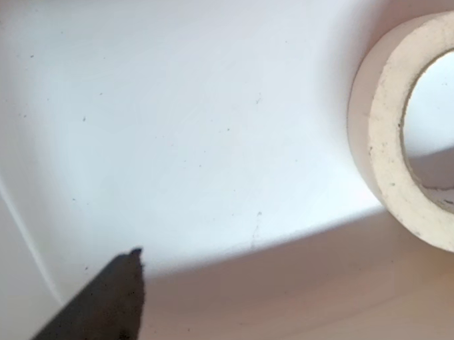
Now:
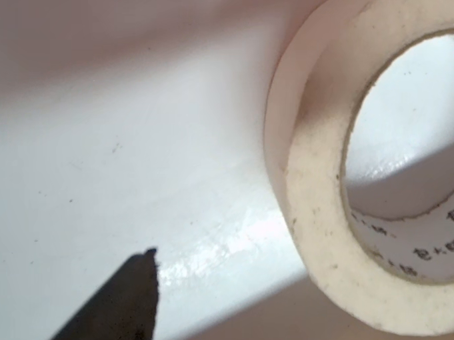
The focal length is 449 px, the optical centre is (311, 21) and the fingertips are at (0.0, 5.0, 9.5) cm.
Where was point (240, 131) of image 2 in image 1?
[334, 103]
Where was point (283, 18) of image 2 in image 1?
[367, 35]
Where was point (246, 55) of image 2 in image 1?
[342, 55]
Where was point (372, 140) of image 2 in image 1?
[420, 125]
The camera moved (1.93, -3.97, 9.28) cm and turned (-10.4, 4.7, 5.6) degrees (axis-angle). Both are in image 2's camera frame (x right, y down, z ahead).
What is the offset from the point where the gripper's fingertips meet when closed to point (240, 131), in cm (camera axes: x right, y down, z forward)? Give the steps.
Match in image 1: (334, 103)
Lens distortion: small
Corrected for the turn = (334, 103) rotated by (10.4, -4.7, -5.6) degrees = (301, 20)
Shift in y = 20 − 131 = -111 px
Pixels from centre = 20 − 21 = -1 px
Depth = (focal length × move down − pixels from centre × move ahead) ÷ shift = (449 × (-3.97) − (-1) × 9.28) ÷ (-111) = (-1782.53 − (-9.28)) ÷ (-111) = -1773.25 ÷ (-111) = 16.0 cm
Right of the camera ≈ -2.5 cm
Down from the camera ≈ 3.6 cm
From the fingertips = (right, down, depth) − fingertips = (-2.5, 3.6, 16.0) − (0.0, 5.0, 9.5) = (-2.5, -1.4, 6.5) cm
Between the fingers? no
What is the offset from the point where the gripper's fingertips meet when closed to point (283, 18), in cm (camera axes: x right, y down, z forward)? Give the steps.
Match in image 1: (367, 35)
Lens distortion: small
Corrected for the turn = (367, 35) rotated by (10.4, -4.7, -5.6) degrees = (327, -51)
Shift in y = -51 − 18 = -69 px
Pixels from centre = -51 − 21 = -72 px
Depth = (focal length × move down − pixels from centre × move ahead) ÷ shift = (449 × (-3.97) − (-72) × 9.28) ÷ (-69) = (-1782.53 − (-668.16)) ÷ (-69) = -1114.37 ÷ (-69) = 16.2 cm
Right of the camera = (x − centre x) × depth ÷ focal length = (283 − 311) × 16.2 ÷ 449 = -1.0 cm
Down from the camera = (y − centre y) × depth ÷ focal length = (18 − 21) × 16.2 ÷ 449 = -0.1 cm
From the fingertips = (right, down, depth) − fingertips = (-1.0, -0.1, 16.2) − (0.0, 5.0, 9.5) = (-1.0, -5.1, 6.7) cm
Between the fingers? no
